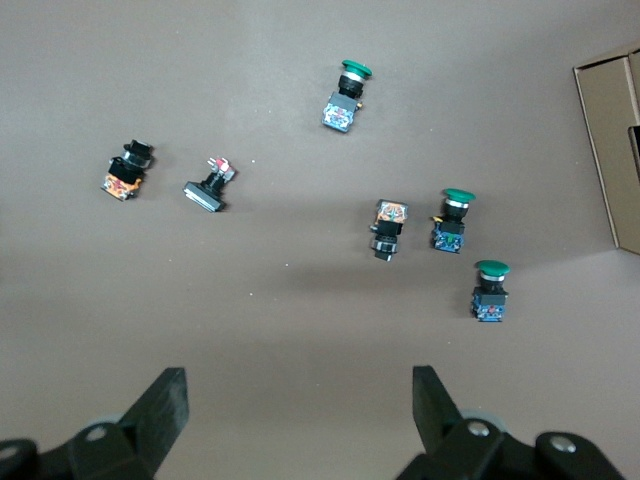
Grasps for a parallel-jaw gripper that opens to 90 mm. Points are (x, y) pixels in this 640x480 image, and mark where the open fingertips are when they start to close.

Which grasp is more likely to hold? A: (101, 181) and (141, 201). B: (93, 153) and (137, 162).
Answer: A

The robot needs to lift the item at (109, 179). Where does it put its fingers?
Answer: [[110, 151], [151, 190]]

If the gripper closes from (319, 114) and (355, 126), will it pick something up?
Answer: Yes

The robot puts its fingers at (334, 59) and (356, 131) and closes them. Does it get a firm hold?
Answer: Yes

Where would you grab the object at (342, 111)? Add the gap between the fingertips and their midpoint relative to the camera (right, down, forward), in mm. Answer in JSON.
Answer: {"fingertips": [[325, 90], [368, 107]], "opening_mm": 57, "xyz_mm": [30, -176, 476]}

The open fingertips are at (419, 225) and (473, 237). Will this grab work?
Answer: Yes

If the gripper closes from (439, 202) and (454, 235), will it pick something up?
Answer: No

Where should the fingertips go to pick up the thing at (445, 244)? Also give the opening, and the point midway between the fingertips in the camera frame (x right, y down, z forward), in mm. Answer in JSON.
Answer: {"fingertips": [[426, 215], [468, 222]], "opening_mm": 57, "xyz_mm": [164, -30, 506]}

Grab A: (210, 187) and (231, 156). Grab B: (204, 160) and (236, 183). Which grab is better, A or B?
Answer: B

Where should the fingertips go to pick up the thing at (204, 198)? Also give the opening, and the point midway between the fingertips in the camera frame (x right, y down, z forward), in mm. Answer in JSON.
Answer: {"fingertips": [[206, 153], [226, 215]], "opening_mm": 83, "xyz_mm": [-138, -74, 504]}

